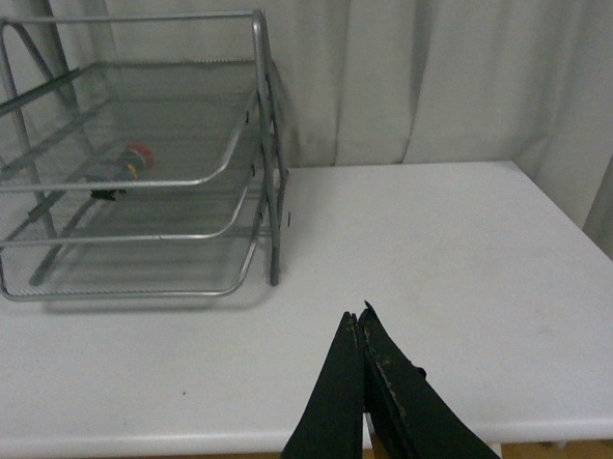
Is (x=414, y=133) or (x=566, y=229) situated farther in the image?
(x=414, y=133)

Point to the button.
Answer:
(133,160)

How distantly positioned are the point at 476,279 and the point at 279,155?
318mm

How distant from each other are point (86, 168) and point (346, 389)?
17.45 inches

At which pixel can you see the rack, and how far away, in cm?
(269, 181), 48.0 cm

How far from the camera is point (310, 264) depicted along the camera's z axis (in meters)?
0.500

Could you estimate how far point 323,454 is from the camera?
6.0 cm

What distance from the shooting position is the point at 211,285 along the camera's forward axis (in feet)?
1.543

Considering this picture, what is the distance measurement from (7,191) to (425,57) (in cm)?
54.3

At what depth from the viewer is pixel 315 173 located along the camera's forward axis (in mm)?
692

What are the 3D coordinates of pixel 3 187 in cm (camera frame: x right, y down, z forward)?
(-25.4, -3.6, 34.3)

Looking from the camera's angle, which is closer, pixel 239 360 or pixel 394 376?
pixel 394 376

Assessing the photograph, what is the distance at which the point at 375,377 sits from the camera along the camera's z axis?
0.077 m

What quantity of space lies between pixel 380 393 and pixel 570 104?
27.18 inches

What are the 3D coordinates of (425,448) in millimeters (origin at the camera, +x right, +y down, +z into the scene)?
(18, 32, 61)

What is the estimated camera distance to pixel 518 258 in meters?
0.500

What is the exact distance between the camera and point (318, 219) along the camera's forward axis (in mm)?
579

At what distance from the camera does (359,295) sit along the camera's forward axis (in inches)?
17.89

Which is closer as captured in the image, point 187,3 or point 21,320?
point 21,320
